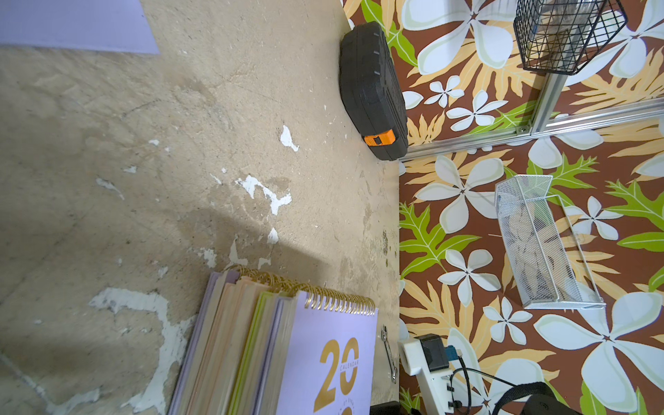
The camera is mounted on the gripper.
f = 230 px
### Depth order question: does point <322, 100> come after point <163, 336> going away from the camera?
A: No
B: Yes
B

### What distance is point <151, 15> from the camera at?
A: 13.4 cm
B: 7.8 cm
A

### How far from the camera would you say point <286, 197> is?
A: 23.3 cm
B: 51.2 cm
A

